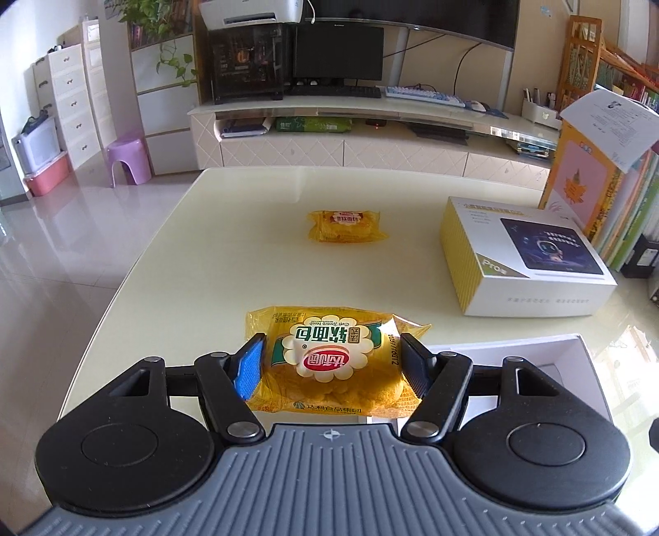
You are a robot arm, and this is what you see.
Q: From where this photo was taken, how far away is point <162, 161>?
A: 1402 millimetres
Q: From where this photo was taken, how far away is point <426, 15>?
A: 1017 millimetres
Q: From where this photo was taken, how far away is point <555, 122>?
A: 1230 millimetres
